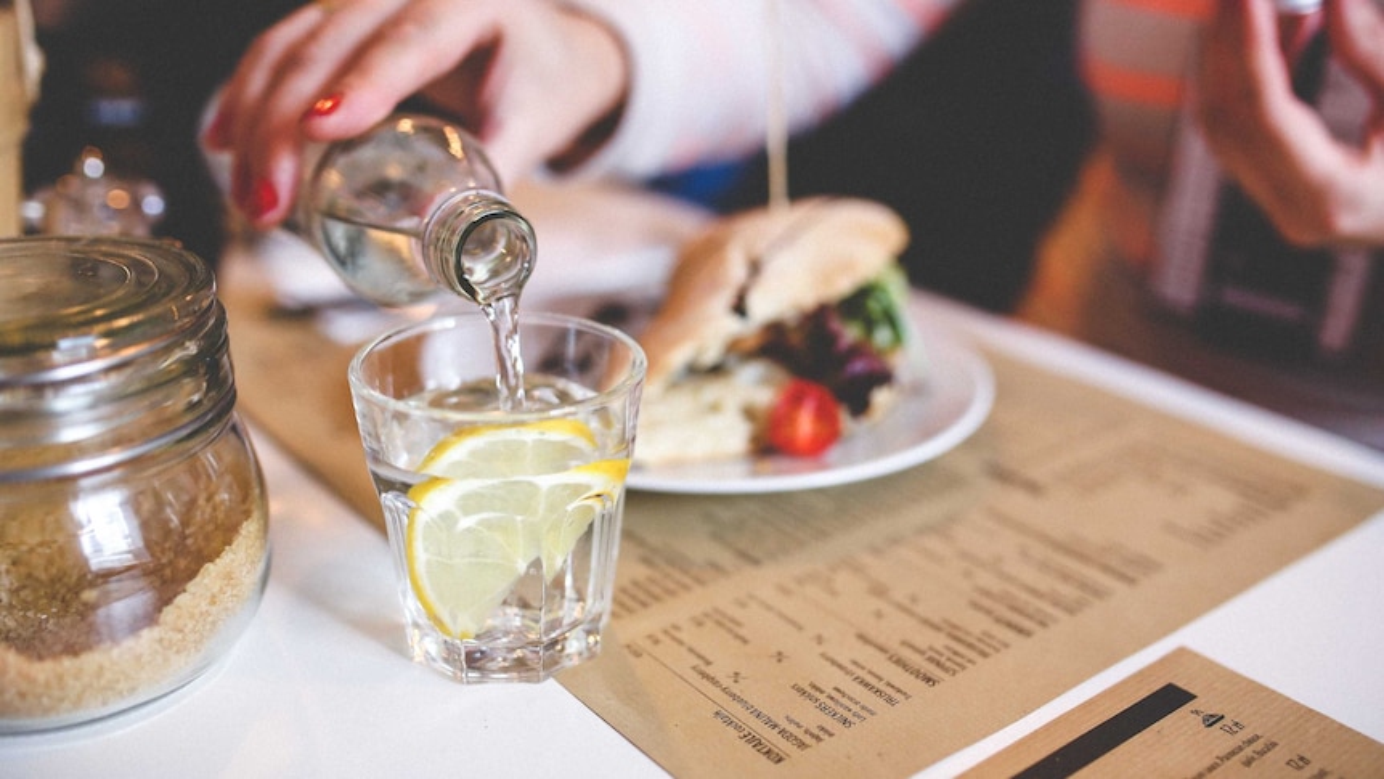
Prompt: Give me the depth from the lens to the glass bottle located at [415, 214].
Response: Approx. 0.441 metres.

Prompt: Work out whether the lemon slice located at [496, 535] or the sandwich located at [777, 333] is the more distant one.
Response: The sandwich.

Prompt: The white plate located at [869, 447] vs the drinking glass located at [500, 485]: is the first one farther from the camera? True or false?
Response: True.

